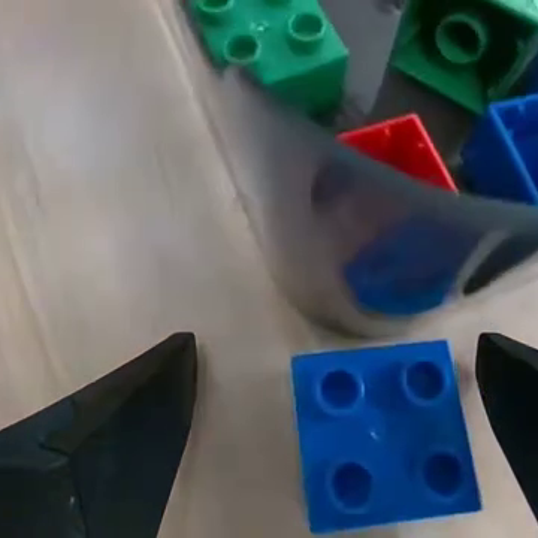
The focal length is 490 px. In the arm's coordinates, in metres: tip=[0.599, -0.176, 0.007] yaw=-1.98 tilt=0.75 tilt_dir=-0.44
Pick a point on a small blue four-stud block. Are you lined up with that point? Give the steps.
Small blue four-stud block: pixel (384, 435)
Where the gripper would land if lowered straight down: (342, 352)
Error right in the picture ~ 0.005 m
Error up in the picture ~ -0.019 m
Picture right, in the arm's axes = (cos(yaw), sin(yaw)) = (cos(-1.98), sin(-1.98)) = (-0.398, -0.917)
Picture up, in the arm's axes = (-sin(yaw), cos(yaw)) = (0.917, -0.398)
Move = error right * picture right + error up * picture up = 0.005 * (-0.398, -0.917) + (-0.019) * (0.917, -0.398) = (-0.019, 0.003) m
Target = tip + move = (0.599, -0.176) + (-0.019, 0.003) = (0.580, -0.173) m
Length of the move = sqrt((-0.019)**2 + 0.003**2) = 0.019 m
Lined up (within 0.02 m)? 0.019 < 0.02, so yes
